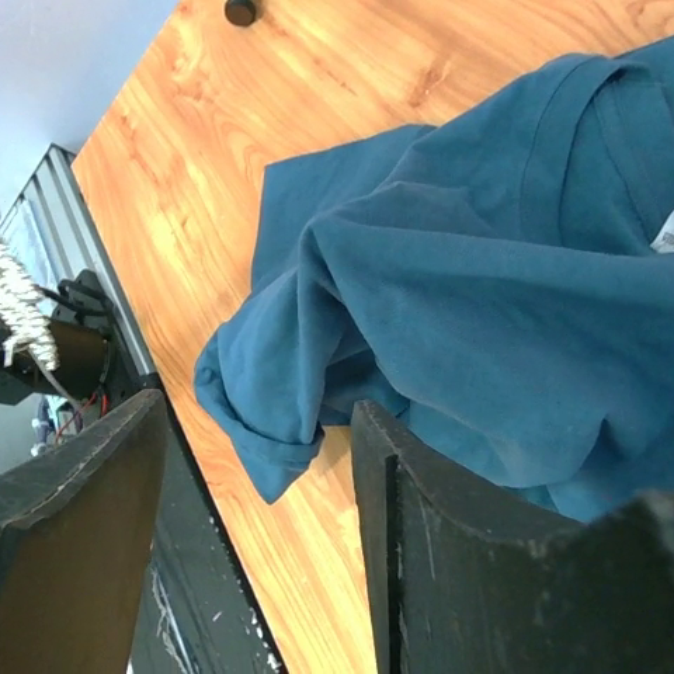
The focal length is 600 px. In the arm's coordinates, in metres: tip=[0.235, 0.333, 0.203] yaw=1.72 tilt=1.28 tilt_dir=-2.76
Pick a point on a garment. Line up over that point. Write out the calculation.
Garment: at (619, 347)
Going straight down, the gripper lands at: (484, 460)
Gap right in the image ≈ 0.057 m
Gap up in the image ≈ 0.042 m
Image right, in the arm's axes = (cos(yaw), sin(yaw)) = (cos(1.72), sin(1.72)) = (-0.149, 0.989)
Image up, in the arm's axes = (-sin(yaw), cos(yaw)) = (-0.989, -0.149)
Move = gap right × image right + gap up × image up = 0.057 × (-0.149, 0.989) + 0.042 × (-0.989, -0.149) = (-0.050, 0.050) m
New position = tip + move = (0.235, 0.333) + (-0.050, 0.050) = (0.185, 0.383) m
Length of the move = √((-0.050)² + 0.050²) = 0.071 m
Lined up before moving (within 0.02 m)? 0.071 ≥ 0.02, so no
